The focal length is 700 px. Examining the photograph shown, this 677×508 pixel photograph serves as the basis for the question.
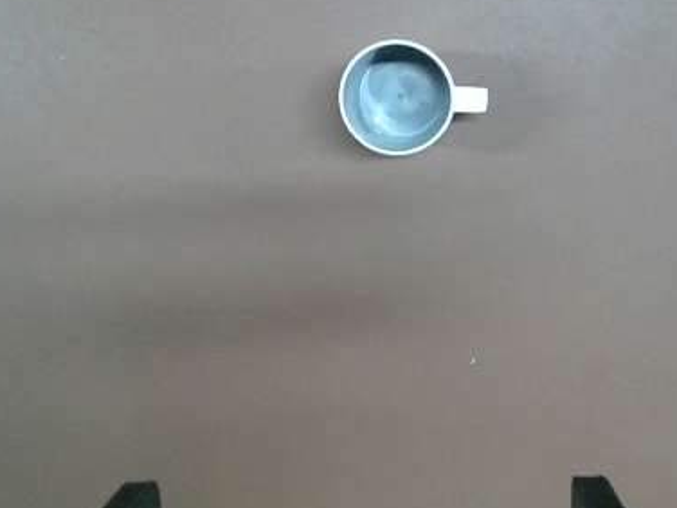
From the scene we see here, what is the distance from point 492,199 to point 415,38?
15.0cm

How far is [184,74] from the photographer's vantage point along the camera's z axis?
1.981 feet

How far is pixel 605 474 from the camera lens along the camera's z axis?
25.21 inches

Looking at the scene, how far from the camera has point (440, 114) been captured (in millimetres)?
562

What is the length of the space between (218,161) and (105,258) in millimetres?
141

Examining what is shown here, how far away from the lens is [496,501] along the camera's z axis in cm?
66.4

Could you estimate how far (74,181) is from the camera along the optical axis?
2.106 ft

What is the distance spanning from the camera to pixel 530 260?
600 mm

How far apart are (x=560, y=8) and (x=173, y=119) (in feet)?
1.112

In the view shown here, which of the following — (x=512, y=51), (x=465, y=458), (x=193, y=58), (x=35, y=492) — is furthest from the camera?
(x=35, y=492)

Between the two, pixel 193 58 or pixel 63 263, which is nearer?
pixel 193 58

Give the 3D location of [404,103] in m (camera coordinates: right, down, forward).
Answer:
(0.055, -0.126, 0.577)

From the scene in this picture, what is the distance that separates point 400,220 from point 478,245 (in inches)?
2.82

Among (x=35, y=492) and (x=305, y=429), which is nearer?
(x=305, y=429)

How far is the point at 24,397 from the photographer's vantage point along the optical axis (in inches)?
27.79

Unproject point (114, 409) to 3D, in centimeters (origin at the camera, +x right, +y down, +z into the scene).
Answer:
(-21.2, 14.8, 69.6)

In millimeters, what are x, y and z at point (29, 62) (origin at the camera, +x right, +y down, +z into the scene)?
(-262, -164, 620)

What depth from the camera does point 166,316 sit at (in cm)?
66.3

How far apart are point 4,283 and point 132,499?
596 mm

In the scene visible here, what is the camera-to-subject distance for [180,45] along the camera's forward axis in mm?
598

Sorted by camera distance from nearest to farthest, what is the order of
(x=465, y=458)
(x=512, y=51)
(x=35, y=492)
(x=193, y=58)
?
(x=512, y=51), (x=193, y=58), (x=465, y=458), (x=35, y=492)

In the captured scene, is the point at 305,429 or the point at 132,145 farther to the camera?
the point at 305,429

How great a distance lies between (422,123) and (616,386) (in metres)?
0.298
